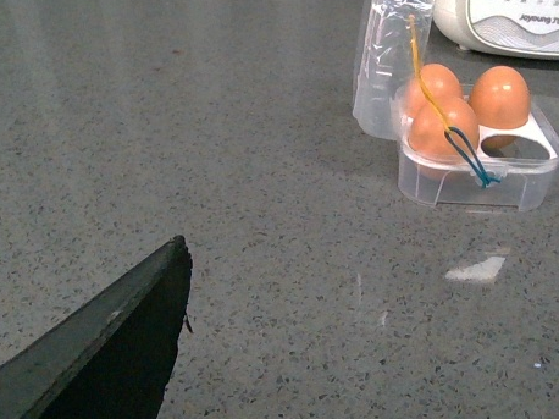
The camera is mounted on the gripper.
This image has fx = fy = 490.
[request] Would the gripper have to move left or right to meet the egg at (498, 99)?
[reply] right
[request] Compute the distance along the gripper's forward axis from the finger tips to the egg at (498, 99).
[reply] roughly 21.8 cm
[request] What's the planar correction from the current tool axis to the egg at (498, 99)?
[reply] right by 9.3 cm, down by 6.1 cm
